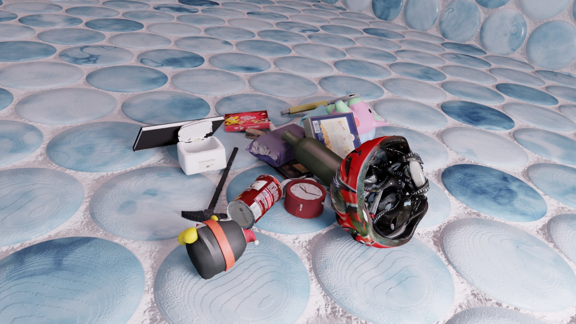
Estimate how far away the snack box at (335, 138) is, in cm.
110.7
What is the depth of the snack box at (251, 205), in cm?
88.4
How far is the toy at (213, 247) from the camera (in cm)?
73.8
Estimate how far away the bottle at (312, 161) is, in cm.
99.9
